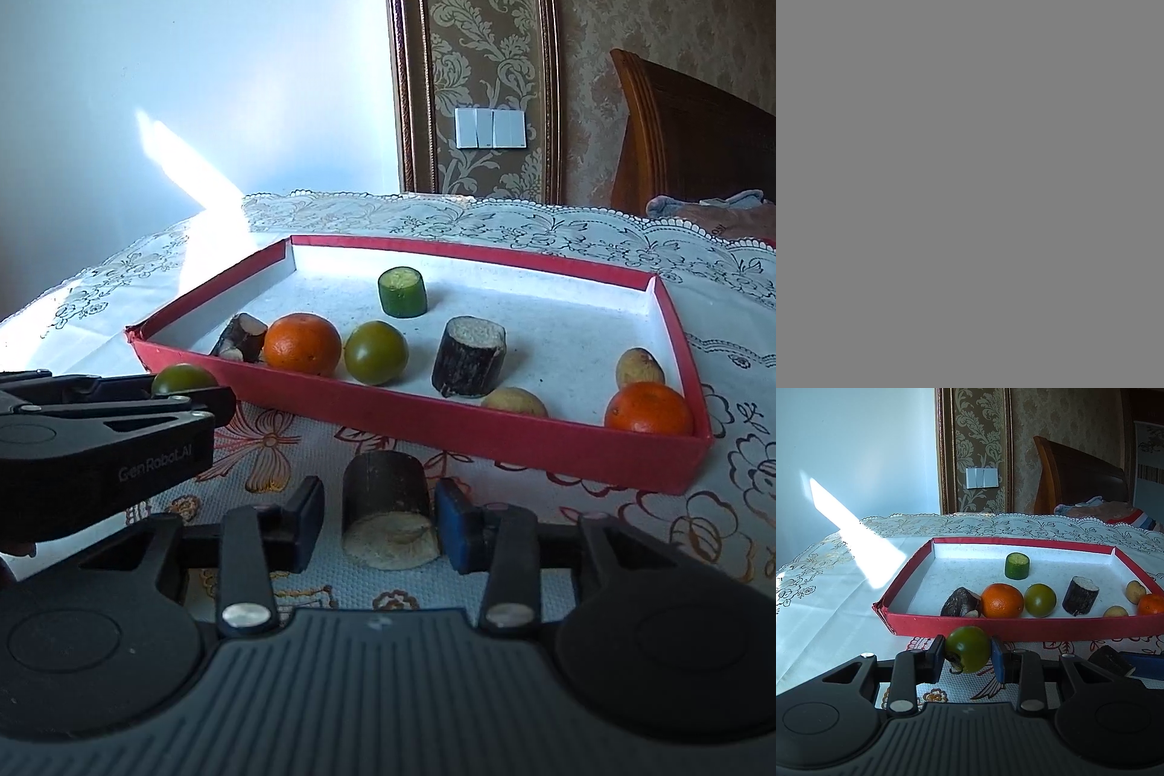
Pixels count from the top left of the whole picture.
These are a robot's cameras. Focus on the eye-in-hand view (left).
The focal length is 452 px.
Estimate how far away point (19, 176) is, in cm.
65.0
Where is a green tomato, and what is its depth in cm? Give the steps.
Position in the image: (374, 351)
Endpoints: (343, 353), (408, 353)
Apparent span = 408 - 343 = 65 px
Physical span ≈ 3.4 cm
Depth = focal length · physical span / apparent span = 452 · 3.4 / 65 = 23.6 cm
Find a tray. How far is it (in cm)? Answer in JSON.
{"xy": [512, 444], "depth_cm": 18.2}
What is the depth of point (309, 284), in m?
0.37
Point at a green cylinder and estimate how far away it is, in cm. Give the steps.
Position in the image: (402, 291)
Endpoints: (398, 266), (406, 318)
Apparent span = √((406 - 398)² + (318 - 266)²) = 53 px
Physical span ≈ 3.7 cm
Depth = focal length · physical span / apparent span = 452 · 3.7 / 53 = 31.6 cm
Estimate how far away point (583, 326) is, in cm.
28.4
